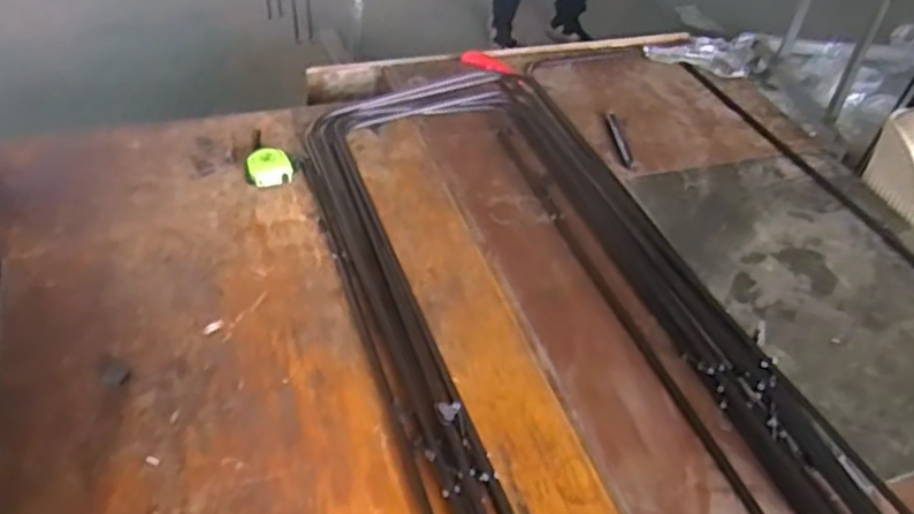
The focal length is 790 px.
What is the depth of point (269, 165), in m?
1.129
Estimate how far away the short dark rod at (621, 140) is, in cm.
130.0
